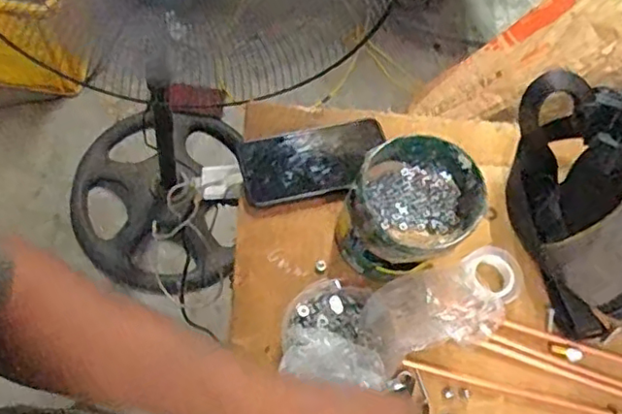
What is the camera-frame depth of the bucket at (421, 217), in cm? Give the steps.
Edge pixels: (343, 207), (488, 207)
Actual size across the view ≈ 14.4 cm
Size in pixels = 488 - 343 = 145 px
Focal length ≈ 600 px
Depth = focal length * actual size / size in pixels = 600 * 14.4 / 145 = 59.6 cm
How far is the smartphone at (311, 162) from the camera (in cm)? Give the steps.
Edge pixels: (239, 168), (385, 140)
Actual size across the view ≈ 16.7 cm
Size in pixels = sqrt((385 - 239)^2 + (168 - 140)^2) = 149 px
Depth = focal length * actual size / size in pixels = 600 * 16.7 / 149 = 67.2 cm
